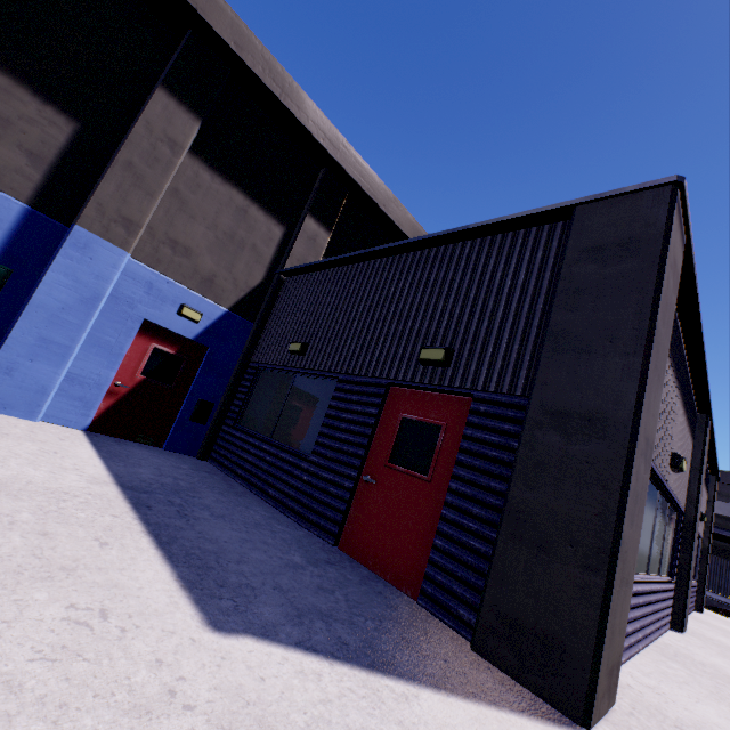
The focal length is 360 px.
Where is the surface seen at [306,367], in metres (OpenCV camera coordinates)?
(-1.19, 0.06, 7.40)

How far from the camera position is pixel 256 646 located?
2369 millimetres

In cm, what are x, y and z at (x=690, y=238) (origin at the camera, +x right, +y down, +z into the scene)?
(390, -151, 438)

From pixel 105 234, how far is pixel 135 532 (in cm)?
611

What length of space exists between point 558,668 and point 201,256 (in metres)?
9.11

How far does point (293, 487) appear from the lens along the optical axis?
6215mm

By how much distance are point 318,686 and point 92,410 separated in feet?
23.7

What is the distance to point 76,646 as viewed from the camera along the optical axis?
1.86 metres

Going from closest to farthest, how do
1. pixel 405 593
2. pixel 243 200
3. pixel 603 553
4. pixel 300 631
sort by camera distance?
1. pixel 300 631
2. pixel 603 553
3. pixel 405 593
4. pixel 243 200

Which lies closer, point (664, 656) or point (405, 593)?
point (405, 593)

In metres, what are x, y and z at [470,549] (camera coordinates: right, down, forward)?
(1.14, 1.98, 3.93)

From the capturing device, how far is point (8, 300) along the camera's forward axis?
256 inches

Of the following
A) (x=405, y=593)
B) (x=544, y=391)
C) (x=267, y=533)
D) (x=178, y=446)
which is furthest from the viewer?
(x=178, y=446)

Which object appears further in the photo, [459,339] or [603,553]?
[459,339]

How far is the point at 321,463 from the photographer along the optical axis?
6.00m

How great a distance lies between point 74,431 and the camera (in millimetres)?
6820

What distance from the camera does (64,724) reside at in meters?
1.45

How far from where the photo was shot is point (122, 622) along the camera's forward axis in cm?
215

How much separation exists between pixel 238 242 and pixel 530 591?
892cm

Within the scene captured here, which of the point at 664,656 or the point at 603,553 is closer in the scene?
the point at 603,553

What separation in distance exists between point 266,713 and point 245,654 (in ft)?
1.52

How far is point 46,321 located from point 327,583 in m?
6.67

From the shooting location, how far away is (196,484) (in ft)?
20.0
